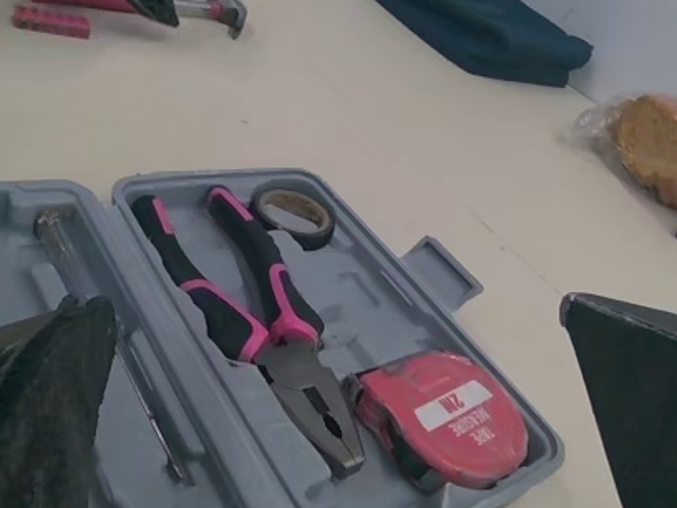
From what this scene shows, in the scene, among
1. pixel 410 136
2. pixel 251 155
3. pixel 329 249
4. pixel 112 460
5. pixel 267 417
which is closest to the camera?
pixel 112 460

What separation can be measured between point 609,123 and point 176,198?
18.37 inches

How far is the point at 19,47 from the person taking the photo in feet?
1.300

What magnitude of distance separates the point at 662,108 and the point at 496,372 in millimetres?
421

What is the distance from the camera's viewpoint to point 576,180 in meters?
0.568

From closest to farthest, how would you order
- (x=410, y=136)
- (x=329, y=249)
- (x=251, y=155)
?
(x=329, y=249) → (x=251, y=155) → (x=410, y=136)

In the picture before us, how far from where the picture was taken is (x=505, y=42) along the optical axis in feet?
2.252

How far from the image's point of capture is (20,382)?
0.066 meters

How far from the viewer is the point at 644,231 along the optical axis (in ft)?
1.756

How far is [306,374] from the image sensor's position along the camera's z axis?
24.9cm

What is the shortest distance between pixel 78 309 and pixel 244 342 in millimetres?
163

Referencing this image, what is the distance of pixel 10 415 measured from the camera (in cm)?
6.2

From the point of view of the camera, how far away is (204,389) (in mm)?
224

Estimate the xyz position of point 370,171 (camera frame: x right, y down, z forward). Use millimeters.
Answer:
(21, -55, 438)

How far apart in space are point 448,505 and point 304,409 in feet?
0.195

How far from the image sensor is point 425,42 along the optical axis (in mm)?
728

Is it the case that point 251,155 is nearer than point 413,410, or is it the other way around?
point 413,410

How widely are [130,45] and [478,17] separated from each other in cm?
39.1

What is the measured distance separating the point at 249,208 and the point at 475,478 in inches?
6.76

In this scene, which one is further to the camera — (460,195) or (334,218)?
(460,195)

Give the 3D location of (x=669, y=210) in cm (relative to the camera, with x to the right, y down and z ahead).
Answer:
(29.1, -3.9, 59.3)

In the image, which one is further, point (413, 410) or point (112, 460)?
point (413, 410)

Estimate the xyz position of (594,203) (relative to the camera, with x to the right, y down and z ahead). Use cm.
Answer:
(20.7, -4.1, 54.2)
